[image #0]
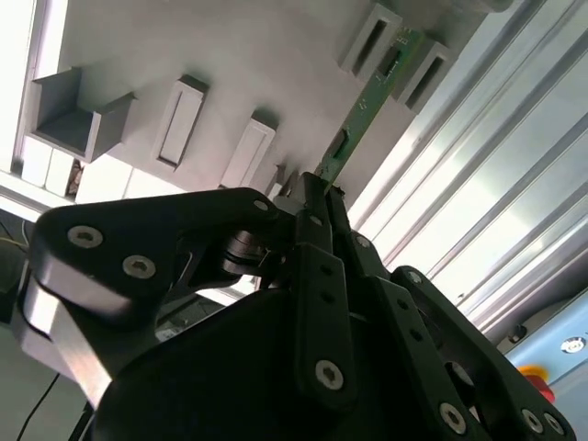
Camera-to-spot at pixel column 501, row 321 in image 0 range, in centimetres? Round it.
32 centimeters
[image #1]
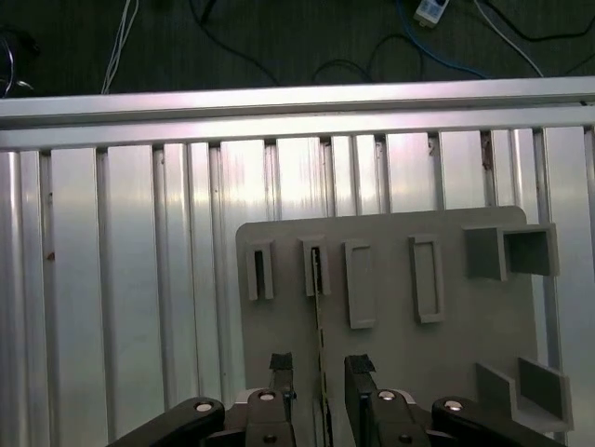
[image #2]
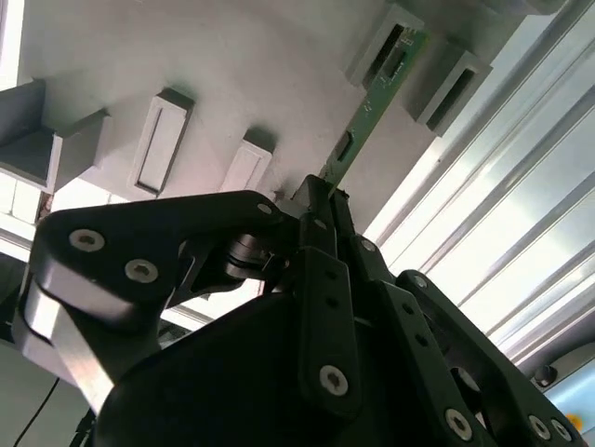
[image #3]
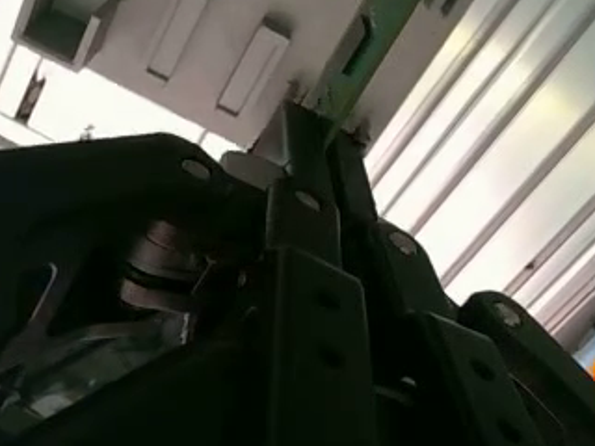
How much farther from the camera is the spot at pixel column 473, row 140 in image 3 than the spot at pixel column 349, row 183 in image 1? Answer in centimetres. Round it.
16 centimeters
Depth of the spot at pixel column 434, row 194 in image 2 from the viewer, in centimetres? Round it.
22 centimeters
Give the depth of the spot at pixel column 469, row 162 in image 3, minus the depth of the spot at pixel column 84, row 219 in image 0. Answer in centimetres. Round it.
36 centimeters
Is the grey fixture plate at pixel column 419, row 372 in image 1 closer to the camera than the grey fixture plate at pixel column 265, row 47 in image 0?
No
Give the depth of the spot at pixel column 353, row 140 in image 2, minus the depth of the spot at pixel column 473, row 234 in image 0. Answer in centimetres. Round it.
-13 centimeters
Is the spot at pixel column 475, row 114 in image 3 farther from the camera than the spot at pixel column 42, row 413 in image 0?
No
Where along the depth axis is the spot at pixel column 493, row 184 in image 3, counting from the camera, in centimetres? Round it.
44 centimeters
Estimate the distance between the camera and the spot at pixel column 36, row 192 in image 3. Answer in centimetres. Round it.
9 centimeters
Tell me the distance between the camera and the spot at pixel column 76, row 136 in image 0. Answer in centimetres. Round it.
21 centimeters
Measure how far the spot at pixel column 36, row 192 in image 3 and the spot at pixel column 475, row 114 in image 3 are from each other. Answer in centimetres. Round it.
36 centimeters
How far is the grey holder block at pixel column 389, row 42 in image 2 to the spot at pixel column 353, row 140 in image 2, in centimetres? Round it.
5 centimeters
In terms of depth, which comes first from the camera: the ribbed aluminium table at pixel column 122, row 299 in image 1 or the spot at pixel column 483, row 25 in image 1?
The ribbed aluminium table at pixel column 122, row 299 in image 1
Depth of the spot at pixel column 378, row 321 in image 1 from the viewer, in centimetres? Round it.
25 centimeters
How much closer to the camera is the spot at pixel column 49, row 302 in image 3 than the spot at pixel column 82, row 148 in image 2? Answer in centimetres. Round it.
9 centimeters
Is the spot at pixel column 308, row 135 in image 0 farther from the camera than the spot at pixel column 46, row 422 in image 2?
No
